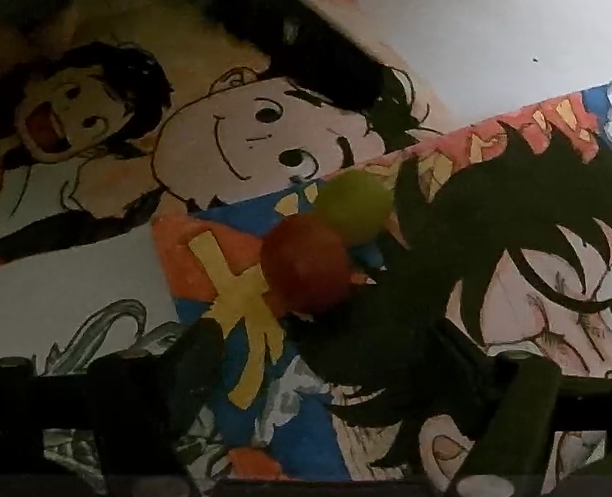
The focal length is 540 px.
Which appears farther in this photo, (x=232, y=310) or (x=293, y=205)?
(x=293, y=205)

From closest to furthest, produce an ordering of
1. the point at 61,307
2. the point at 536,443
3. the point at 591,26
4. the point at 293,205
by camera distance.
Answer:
the point at 536,443
the point at 61,307
the point at 293,205
the point at 591,26

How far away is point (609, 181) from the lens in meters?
0.211

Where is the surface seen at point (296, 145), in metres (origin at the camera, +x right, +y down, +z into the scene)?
(-0.004, -0.042, 0.224)

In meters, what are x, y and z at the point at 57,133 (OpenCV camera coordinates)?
(-0.113, -0.050, 0.229)

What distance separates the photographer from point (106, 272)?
0.189 metres

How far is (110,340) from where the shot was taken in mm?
173

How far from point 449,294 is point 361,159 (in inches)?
2.66

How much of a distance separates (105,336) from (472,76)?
7.82 inches

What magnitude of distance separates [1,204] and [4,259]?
29mm

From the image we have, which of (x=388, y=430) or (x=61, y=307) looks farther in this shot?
(x=61, y=307)

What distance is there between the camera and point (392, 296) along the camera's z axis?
0.605 feet

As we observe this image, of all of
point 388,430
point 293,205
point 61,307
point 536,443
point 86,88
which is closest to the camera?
point 536,443

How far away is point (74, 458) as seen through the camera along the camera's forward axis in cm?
14.7

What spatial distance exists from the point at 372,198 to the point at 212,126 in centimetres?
8.6

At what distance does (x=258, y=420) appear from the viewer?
161mm

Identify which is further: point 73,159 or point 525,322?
point 73,159

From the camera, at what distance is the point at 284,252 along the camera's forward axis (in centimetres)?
16.7

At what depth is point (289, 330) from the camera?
177 millimetres

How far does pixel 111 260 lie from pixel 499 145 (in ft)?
0.532

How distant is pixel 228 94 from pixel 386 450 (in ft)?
0.541

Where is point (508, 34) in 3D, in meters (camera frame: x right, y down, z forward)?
(0.110, -0.114, 0.269)

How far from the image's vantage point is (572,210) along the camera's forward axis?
203 millimetres
